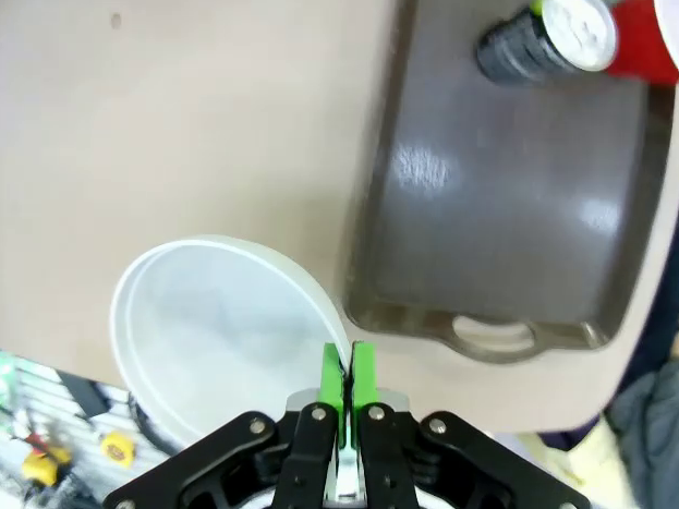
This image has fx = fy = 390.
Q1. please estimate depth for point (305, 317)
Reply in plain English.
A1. The distance from the camera to point (305, 317) is 167 mm.

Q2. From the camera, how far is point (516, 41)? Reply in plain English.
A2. The range from the camera to point (516, 41) is 201 mm.

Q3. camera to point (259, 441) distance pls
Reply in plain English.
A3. The range from the camera to point (259, 441) is 94 mm.

